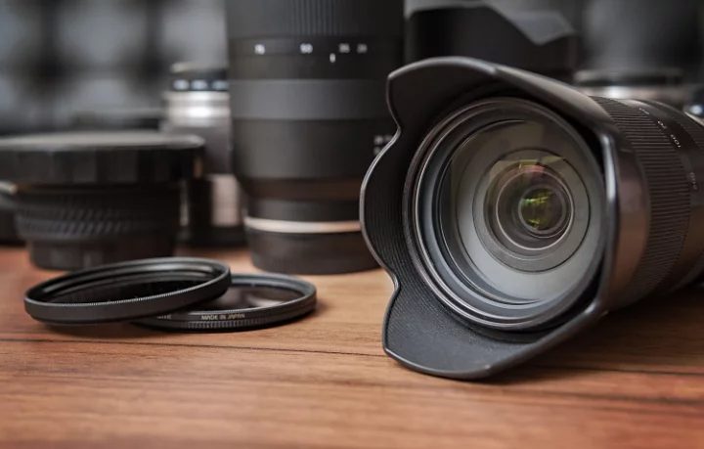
* **breadth of the front lens element seen at [508, 212]:** 2.9 in.
* **max dimension of the telephoto lens in background seen at [212, 125]:** 3.3 in.
* **the black lens ring seen at [124, 279] longest visible dimension:** 2.9 in.
* **the rubber zoom ring seen at [660, 197] ↔ the black lens ring seen at [124, 279] distance:** 7.8 in.
